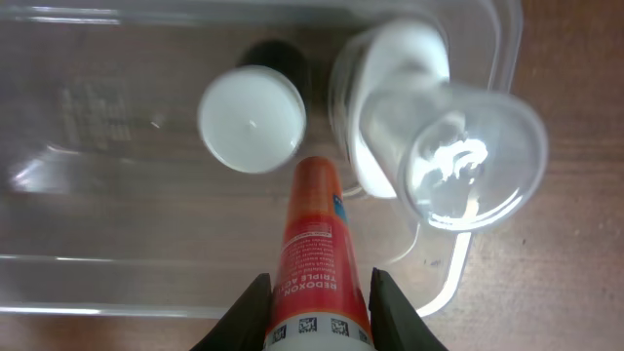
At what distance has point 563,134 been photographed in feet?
0.691

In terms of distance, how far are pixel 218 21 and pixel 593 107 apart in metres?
0.244

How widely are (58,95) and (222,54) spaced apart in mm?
109

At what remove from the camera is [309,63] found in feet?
0.637

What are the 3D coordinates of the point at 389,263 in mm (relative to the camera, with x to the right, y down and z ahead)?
(62, 69, 245)

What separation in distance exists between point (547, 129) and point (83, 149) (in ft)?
1.023

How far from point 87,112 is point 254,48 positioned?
0.384 ft

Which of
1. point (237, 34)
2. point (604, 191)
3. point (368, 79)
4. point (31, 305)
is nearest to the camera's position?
point (368, 79)

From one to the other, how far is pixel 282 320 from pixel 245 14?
17.4 centimetres

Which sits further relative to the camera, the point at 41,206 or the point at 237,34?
the point at 41,206

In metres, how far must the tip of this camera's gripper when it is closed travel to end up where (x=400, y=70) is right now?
0.073

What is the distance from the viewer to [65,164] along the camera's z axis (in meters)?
0.215

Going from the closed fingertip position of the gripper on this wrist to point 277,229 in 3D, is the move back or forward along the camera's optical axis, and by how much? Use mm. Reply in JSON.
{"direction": "forward", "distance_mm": 139}

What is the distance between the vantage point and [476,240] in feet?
0.783

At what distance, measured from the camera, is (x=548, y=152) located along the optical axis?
0.706 ft

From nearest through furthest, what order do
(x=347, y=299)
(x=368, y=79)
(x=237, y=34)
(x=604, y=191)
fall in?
1. (x=347, y=299)
2. (x=368, y=79)
3. (x=237, y=34)
4. (x=604, y=191)

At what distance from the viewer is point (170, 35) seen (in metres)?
0.188

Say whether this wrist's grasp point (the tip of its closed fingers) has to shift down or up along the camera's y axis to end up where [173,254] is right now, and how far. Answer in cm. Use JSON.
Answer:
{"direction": "down", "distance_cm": 2.7}

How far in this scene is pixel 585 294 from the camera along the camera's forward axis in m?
0.257

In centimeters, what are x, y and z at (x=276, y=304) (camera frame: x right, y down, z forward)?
(-0.8, 3.1, 7.6)

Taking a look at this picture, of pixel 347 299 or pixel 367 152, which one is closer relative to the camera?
pixel 347 299

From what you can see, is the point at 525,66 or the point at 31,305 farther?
the point at 31,305

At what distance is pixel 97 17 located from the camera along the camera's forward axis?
184 mm

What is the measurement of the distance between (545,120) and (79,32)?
11.75 inches

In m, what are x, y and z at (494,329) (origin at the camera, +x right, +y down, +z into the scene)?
(0.159, 0.133, 0.269)

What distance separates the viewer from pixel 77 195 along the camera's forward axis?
0.224 m

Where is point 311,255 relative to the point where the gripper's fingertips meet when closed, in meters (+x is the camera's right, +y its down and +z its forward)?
(0.001, -0.012, -0.006)
